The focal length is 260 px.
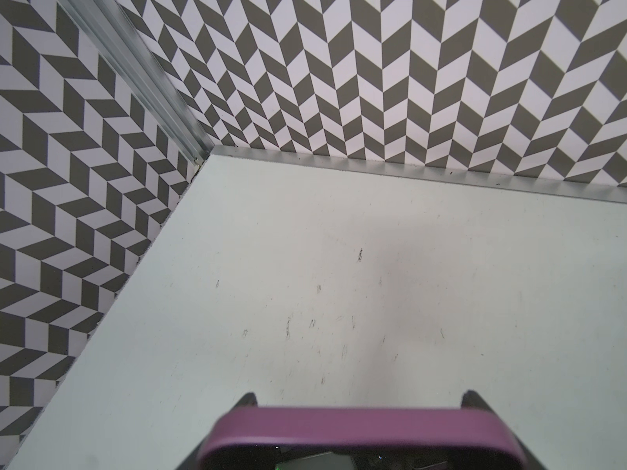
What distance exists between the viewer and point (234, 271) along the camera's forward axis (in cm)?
29.0

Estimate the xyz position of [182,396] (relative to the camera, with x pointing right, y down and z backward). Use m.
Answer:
(-0.113, 0.132, -0.237)

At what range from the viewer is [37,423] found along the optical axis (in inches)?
10.27

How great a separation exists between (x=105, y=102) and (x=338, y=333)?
13.91 inches

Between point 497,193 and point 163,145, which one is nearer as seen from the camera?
point 497,193

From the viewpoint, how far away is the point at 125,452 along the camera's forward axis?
8.92 inches

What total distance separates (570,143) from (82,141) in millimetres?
498

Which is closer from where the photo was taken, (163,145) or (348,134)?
(348,134)

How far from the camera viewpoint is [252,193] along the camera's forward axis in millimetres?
344

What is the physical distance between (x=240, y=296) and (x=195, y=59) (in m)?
0.258

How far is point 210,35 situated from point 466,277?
0.341 m

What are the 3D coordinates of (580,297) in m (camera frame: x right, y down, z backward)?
(0.224, 0.048, -0.192)

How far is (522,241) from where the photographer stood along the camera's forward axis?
231 millimetres

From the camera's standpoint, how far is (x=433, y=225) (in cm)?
26.3

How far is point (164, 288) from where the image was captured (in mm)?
299

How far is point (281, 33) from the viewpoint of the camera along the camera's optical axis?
26.6 centimetres

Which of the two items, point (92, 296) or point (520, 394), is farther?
point (92, 296)
